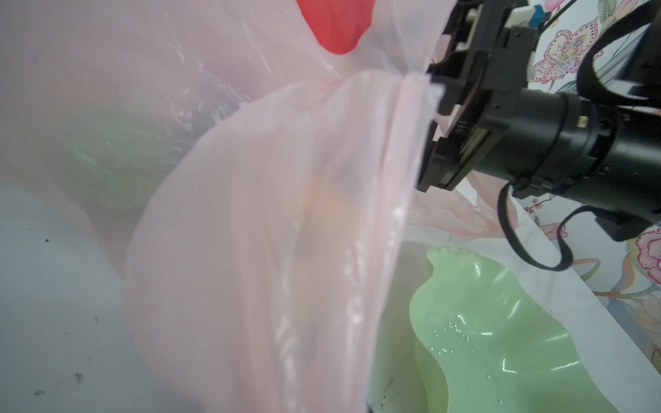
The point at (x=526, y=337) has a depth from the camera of 0.257 m.
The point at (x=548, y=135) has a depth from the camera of 0.135 m.
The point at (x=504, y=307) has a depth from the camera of 0.269 m.
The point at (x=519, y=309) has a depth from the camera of 0.265 m.
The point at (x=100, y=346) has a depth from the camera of 0.132 m.
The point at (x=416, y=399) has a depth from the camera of 0.198 m.
